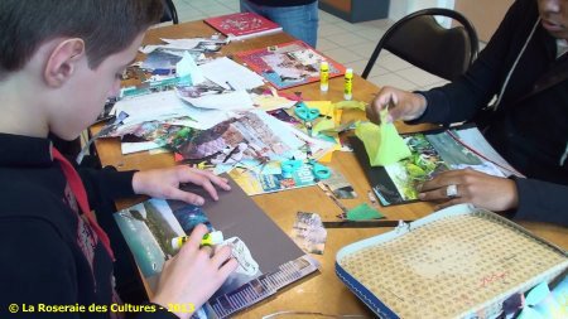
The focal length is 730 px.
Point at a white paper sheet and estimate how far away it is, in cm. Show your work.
Pixel: (167, 110)
Edges: (115, 105), (230, 116)
Size in pixels = √((230 − 115)² + (116 − 105)²) = 116 px
True size ≈ 26.8 cm
Depth = focal length × true size / size in pixels = 730 × 26.8 / 116 = 168.7 cm
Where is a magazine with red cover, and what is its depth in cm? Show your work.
Pixel: (289, 64)
Edges: (236, 54), (343, 68)
Size in pixels = √((343 − 236)² + (68 − 54)²) = 108 px
True size ≈ 28.9 cm
Depth = focal length × true size / size in pixels = 730 × 28.9 / 108 = 195.3 cm
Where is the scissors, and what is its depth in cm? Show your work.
Pixel: (298, 164)
Edges: (280, 164), (330, 172)
Size in pixels = √((330 − 280)² + (172 − 164)²) = 51 px
True size ≈ 10.1 cm
Depth = focal length × true size / size in pixels = 730 × 10.1 / 51 = 144.6 cm
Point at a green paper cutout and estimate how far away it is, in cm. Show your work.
Pixel: (381, 143)
Edges: (360, 122), (400, 159)
Size in pixels = √((400 − 360)² + (159 − 122)²) = 54 px
True size ≈ 11.1 cm
Depth = focal length × true size / size in pixels = 730 × 11.1 / 54 = 150.1 cm
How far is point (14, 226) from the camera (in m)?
1.031
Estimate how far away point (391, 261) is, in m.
1.162
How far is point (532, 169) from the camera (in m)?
1.599
